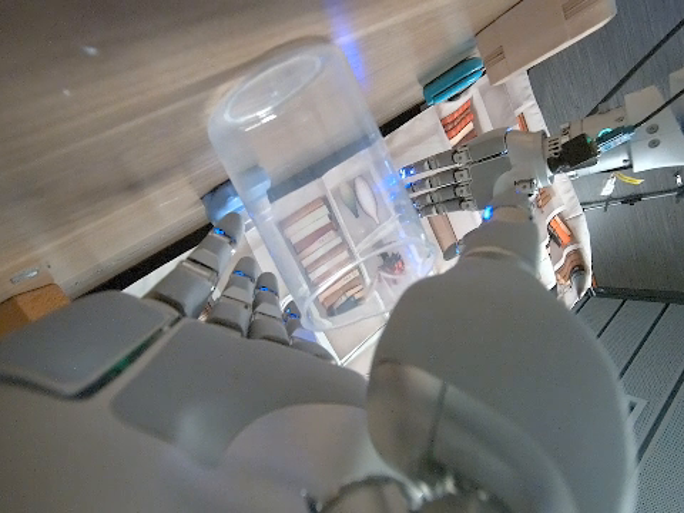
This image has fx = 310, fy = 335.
point <274, 50> distance to camera (mm)	111
range to point <254, 194> (mm)	136
depth at point <190, 30> (mm)	76
depth at point <74, 50> (mm)	63
which farther point <174, 124> or point <33, 138>	point <174, 124>
